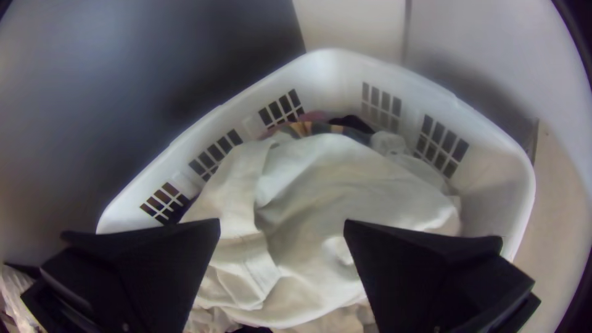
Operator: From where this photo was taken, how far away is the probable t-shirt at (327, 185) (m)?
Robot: 0.196 m.
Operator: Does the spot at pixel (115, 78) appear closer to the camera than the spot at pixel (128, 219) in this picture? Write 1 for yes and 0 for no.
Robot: 0
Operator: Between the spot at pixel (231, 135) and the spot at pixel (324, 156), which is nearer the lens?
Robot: The spot at pixel (324, 156).
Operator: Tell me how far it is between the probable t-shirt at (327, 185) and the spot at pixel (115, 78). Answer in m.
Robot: 0.771 m.
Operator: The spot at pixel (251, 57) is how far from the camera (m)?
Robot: 0.802 m.
